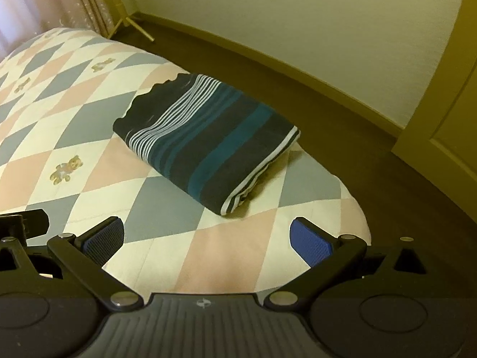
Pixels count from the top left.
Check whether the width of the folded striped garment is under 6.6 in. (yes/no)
no

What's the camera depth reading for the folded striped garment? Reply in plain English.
The camera is 17.2 in from the folded striped garment.

